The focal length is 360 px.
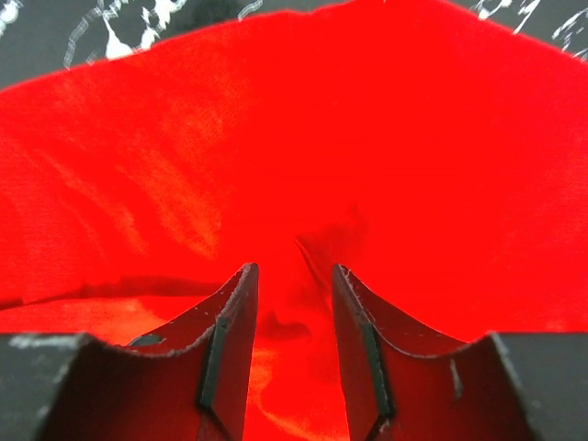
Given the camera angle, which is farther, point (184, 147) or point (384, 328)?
point (184, 147)

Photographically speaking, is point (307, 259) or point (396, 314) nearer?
point (396, 314)

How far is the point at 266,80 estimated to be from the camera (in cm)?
15.9

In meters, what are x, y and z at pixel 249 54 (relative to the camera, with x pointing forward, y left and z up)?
(0.159, 0.021, 0.075)

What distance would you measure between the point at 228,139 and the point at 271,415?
139 millimetres

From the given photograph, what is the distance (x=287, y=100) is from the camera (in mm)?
160

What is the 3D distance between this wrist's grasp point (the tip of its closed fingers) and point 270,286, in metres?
0.030

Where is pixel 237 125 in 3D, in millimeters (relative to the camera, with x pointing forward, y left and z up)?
(164, 27, 45)

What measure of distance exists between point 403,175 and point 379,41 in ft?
0.194

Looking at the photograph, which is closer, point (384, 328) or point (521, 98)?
point (384, 328)

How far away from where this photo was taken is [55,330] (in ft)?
0.565

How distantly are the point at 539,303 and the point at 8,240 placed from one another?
259 mm

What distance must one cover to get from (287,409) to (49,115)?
182 mm

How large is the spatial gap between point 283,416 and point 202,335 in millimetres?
130

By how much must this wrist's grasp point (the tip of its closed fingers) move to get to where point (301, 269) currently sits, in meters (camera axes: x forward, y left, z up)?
(0.024, -0.004, -0.002)

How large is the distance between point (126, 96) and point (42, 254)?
0.087m

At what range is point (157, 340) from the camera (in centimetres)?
7.2

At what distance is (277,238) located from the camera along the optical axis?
0.171m

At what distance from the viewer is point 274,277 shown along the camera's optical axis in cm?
17.4

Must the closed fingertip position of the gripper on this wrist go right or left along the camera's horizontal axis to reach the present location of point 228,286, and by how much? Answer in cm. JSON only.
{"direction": "left", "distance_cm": 2.1}

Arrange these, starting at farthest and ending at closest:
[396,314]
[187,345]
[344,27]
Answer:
[344,27]
[396,314]
[187,345]

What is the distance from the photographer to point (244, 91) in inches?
6.35

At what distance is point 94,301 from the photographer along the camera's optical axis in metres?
0.169

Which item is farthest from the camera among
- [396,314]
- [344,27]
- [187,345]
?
[344,27]

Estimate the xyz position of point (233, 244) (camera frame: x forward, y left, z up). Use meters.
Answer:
(0.172, 0.030, -0.010)

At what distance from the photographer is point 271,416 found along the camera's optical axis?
182mm

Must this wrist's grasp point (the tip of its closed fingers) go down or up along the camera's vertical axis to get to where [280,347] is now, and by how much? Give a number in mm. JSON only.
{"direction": "down", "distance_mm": 41}
